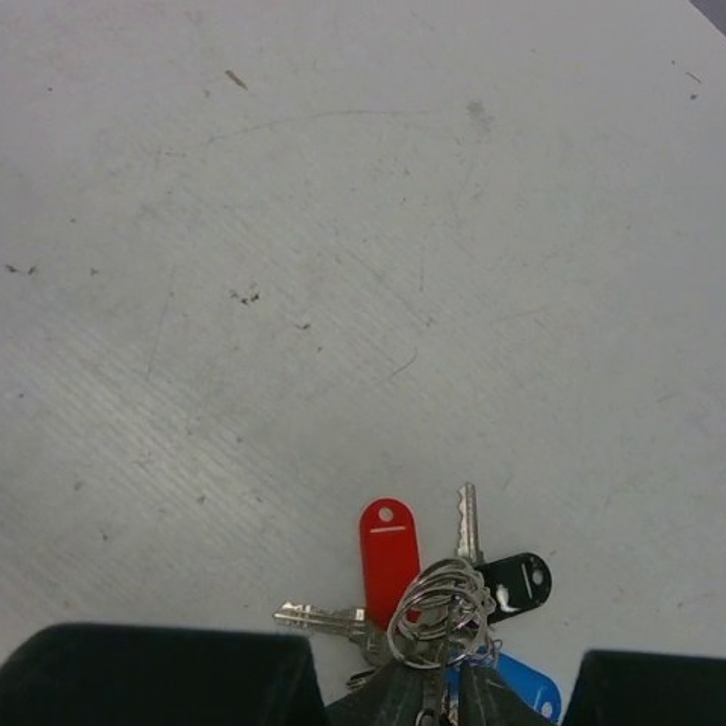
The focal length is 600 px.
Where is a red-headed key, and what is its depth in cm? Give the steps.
Position in the image: (387, 551)
Edge pixels: (385, 497), (394, 609)
Span in the image = √((394 − 385)² + (609 − 497)²) = 112 px
Physical span ≈ 4.0 cm
Depth = focal length × physical span ÷ span in the image = 600 × 4.0 ÷ 112 = 21.4 cm
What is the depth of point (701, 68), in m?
0.382
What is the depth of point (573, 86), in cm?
33.3
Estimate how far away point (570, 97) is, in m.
0.329
